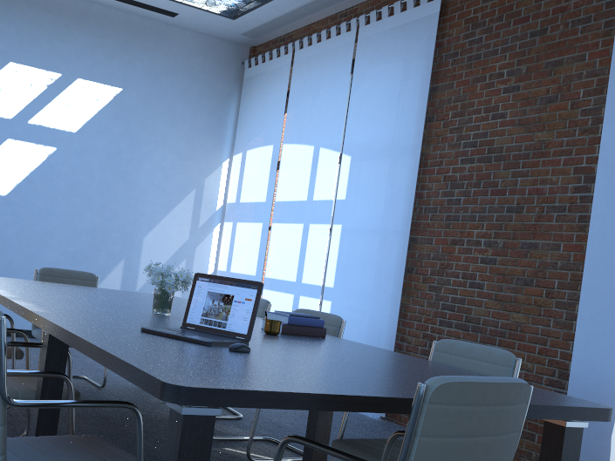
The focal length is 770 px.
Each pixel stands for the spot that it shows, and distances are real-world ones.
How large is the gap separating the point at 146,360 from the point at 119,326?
1.02 m

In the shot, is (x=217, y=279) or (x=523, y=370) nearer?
(x=217, y=279)

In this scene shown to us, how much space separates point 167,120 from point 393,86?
137 inches

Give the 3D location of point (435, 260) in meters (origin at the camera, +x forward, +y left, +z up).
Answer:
(6.46, -1.06, -0.25)

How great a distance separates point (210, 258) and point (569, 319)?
5554mm

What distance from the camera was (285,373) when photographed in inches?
101

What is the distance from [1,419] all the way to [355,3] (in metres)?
6.66

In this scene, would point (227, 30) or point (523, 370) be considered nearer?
point (523, 370)

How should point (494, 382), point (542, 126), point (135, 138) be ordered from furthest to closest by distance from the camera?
1. point (135, 138)
2. point (542, 126)
3. point (494, 382)

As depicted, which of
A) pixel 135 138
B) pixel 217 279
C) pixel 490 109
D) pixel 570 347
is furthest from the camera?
pixel 135 138

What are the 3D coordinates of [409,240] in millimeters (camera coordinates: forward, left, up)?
(6790, -885, -86)

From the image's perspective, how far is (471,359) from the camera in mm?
3836

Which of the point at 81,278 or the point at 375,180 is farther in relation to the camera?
the point at 375,180

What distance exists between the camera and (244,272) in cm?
920

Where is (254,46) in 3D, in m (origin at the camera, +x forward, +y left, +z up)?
(10.08, 0.69, 2.37)

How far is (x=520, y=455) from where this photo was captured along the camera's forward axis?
17.7ft

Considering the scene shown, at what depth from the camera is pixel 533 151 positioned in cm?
574

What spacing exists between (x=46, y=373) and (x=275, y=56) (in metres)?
6.95

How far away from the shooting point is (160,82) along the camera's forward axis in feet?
31.2

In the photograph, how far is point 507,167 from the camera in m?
5.94

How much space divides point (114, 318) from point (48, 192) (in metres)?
5.57

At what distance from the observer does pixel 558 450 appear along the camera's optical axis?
290cm

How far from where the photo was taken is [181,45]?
965cm
